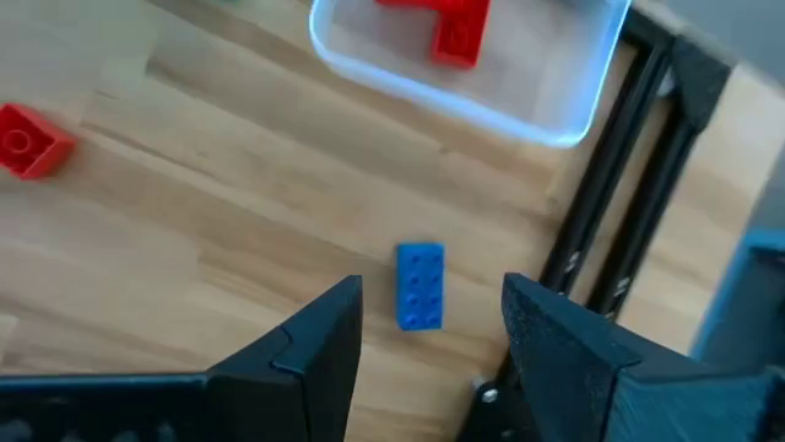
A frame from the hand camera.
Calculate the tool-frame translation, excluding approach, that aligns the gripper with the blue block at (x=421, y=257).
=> 0.5 cm to the right and 7.5 cm down
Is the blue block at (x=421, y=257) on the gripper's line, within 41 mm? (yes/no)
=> No
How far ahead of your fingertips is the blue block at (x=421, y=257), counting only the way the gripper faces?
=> 17.6 cm
